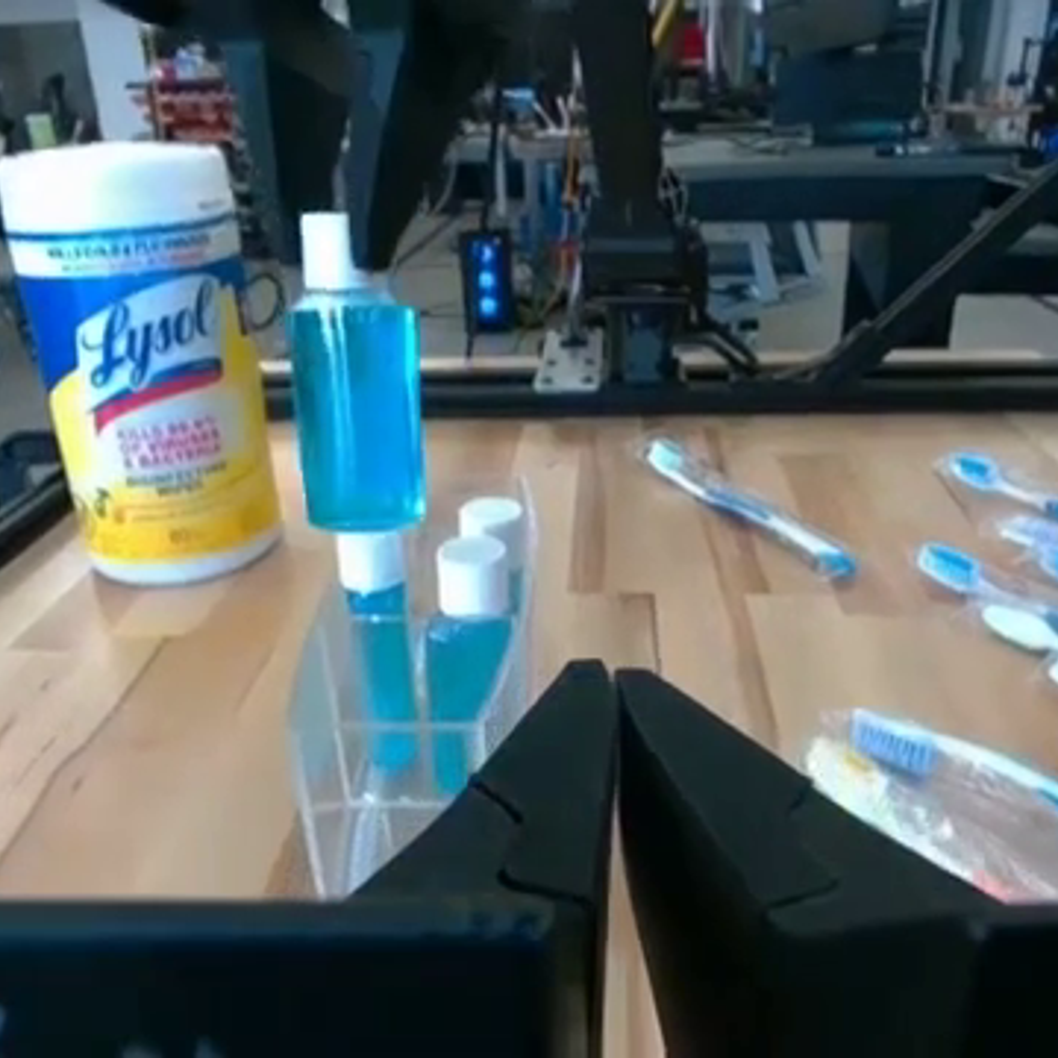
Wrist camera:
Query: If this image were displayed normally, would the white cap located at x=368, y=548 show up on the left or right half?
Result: left
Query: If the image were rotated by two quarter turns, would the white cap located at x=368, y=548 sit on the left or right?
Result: right
